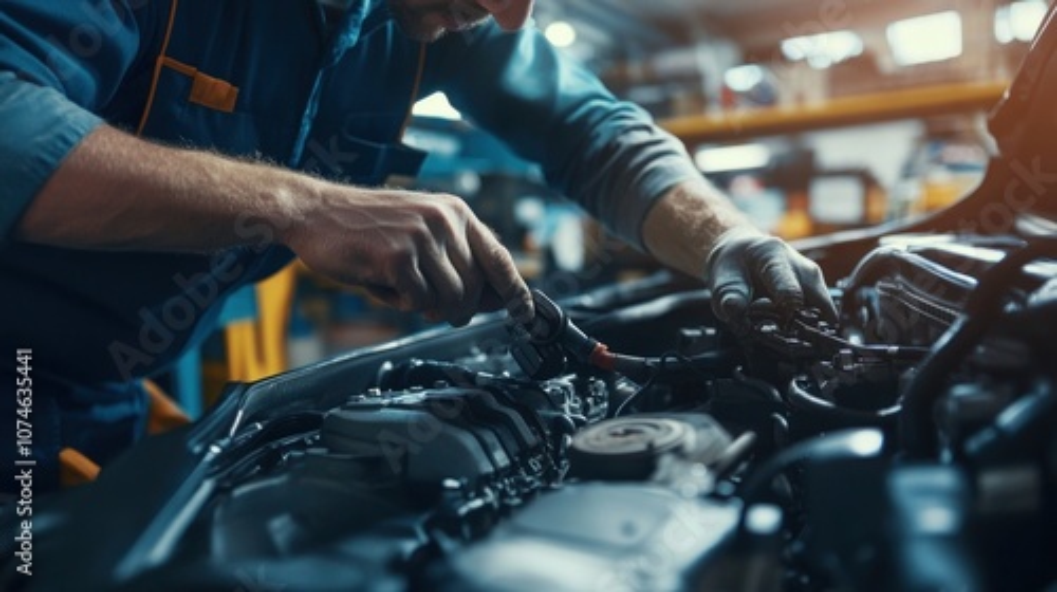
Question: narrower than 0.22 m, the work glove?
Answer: yes

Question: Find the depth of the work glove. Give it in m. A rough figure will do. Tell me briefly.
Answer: Around 1.3 m.

